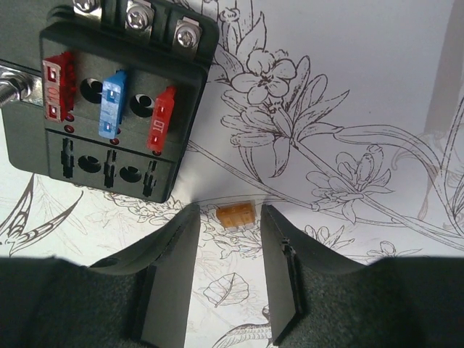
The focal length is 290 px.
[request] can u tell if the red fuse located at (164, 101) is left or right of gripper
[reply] Easy: left.
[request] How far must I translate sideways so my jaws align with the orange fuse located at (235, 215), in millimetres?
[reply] 7 mm to the right, roughly.
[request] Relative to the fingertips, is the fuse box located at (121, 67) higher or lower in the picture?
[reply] In the picture, the fuse box located at (121, 67) appears higher than the fingertips.
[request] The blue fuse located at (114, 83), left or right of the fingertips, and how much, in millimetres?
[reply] 27 mm to the left to line up with the blue fuse located at (114, 83).
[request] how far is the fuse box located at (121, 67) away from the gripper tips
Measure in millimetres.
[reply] Approximately 87 mm.
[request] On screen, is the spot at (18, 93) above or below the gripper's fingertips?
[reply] The spot at (18, 93) appears above the gripper's fingertips in the photo.
